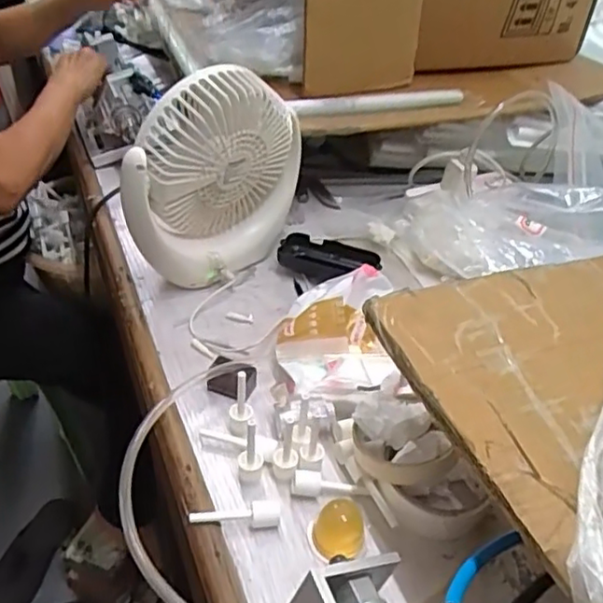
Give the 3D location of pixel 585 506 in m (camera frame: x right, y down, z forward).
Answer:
(0.124, 0.089, 0.273)

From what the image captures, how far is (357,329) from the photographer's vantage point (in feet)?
1.950

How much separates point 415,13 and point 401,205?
0.850ft

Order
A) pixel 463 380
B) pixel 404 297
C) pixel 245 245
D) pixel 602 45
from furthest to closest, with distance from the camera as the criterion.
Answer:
pixel 602 45
pixel 245 245
pixel 404 297
pixel 463 380

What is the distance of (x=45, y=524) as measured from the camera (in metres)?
1.165

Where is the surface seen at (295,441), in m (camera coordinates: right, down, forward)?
(-0.005, 0.112, 0.500)

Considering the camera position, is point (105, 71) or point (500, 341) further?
point (105, 71)

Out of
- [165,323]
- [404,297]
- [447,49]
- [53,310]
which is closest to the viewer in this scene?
[404,297]

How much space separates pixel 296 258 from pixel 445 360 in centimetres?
32.7

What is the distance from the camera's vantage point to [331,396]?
0.534 m

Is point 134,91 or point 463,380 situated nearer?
point 463,380

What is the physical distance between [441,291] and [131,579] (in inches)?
35.06

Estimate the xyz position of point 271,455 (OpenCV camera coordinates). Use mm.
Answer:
(-24, 121, 492)

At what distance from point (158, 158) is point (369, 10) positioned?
1.181ft

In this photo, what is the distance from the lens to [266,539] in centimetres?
45.0

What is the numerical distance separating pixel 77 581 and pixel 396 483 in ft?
2.856

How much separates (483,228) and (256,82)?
0.935ft

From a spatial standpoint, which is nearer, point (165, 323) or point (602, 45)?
point (165, 323)

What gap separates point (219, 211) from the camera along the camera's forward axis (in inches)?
25.61

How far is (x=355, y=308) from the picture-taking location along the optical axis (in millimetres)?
592

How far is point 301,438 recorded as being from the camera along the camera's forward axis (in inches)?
19.85

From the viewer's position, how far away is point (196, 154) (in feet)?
1.916

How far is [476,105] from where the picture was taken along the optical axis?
0.814 m
